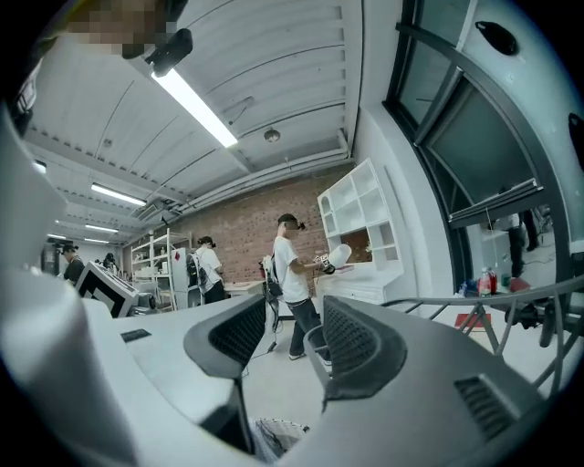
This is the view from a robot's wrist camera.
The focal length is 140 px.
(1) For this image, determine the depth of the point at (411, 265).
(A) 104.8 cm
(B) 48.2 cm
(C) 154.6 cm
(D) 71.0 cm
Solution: (A) 104.8 cm
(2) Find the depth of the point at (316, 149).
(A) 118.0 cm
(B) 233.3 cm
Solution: (B) 233.3 cm
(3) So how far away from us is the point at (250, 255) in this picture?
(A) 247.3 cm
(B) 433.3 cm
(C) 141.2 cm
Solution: (A) 247.3 cm
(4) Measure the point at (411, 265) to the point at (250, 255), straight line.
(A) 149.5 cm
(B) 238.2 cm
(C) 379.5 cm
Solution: (B) 238.2 cm
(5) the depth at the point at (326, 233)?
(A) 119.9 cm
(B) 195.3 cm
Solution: (B) 195.3 cm
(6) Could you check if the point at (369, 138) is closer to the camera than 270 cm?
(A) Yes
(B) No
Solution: (A) Yes
